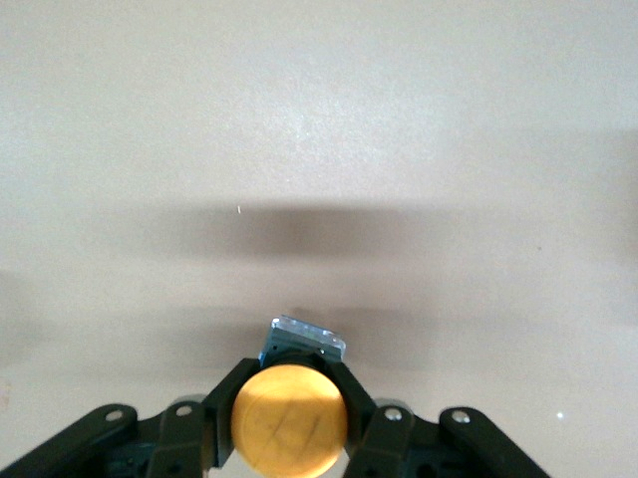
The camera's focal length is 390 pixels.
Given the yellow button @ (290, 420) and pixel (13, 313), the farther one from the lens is pixel (13, 313).
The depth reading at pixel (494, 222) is 21.6 cm.
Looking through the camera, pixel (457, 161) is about 21.1 cm away.
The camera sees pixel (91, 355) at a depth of 22.9 cm.
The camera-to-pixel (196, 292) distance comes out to 22.3 cm.
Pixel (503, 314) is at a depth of 22.4 cm.
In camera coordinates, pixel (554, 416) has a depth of 23.4 cm.
